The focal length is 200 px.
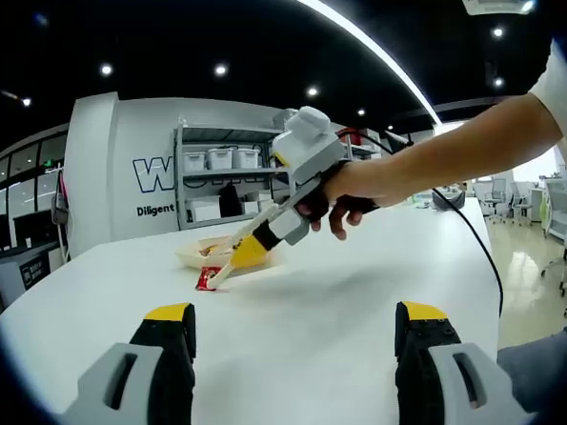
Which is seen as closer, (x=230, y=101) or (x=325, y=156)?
(x=325, y=156)

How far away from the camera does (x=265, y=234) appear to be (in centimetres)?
21.7

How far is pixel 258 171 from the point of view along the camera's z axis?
8.021 ft

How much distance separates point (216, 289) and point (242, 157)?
7.468 feet

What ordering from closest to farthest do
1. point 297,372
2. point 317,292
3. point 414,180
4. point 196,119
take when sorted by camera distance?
point 297,372 < point 414,180 < point 317,292 < point 196,119

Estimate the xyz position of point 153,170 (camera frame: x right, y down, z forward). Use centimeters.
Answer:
(-173.5, -56.9, 225.1)

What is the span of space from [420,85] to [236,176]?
153.10 inches

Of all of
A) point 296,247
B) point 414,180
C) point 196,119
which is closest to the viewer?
point 414,180

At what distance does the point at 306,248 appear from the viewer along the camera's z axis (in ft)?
1.42

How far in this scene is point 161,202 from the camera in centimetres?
232.6

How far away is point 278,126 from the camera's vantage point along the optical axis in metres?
2.91

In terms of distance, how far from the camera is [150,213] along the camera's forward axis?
222.0 cm

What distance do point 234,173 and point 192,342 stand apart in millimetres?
2398

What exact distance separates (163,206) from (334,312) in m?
2.73

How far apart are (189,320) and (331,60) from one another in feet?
11.31

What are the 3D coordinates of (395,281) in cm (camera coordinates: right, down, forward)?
(13.6, 8.4, 20.7)

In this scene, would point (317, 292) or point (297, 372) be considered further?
point (317, 292)

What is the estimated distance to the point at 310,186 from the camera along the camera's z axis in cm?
21.0

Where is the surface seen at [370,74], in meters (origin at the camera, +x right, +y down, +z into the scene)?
(1.497, -2.472, 2.733)

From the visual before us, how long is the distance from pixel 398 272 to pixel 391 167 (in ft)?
0.47

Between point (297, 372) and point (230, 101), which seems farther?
point (230, 101)

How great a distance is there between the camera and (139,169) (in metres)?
2.12

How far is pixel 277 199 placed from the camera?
10.379 ft
